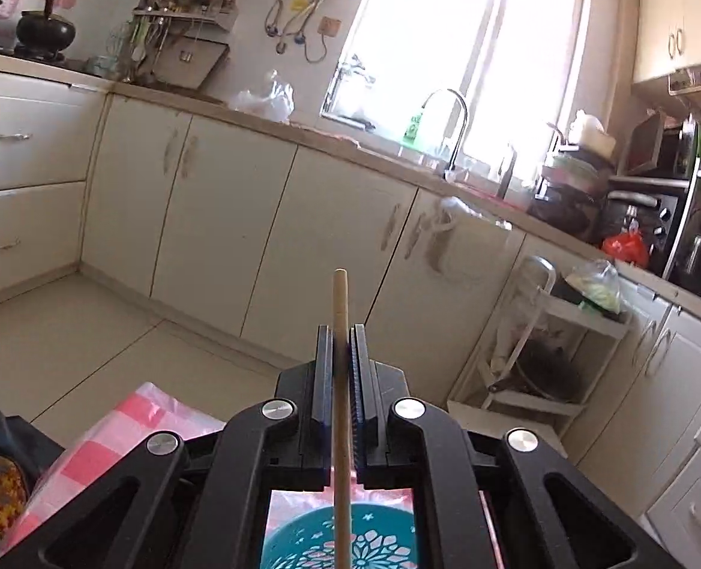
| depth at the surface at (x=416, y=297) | 44 inches |
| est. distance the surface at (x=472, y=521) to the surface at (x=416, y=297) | 43 inches |
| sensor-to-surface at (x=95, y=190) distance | 43 inches |
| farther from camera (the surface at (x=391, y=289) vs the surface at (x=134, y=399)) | The surface at (x=391, y=289) |
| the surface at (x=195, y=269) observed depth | 46 inches |
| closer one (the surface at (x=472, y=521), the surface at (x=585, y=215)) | The surface at (x=472, y=521) |
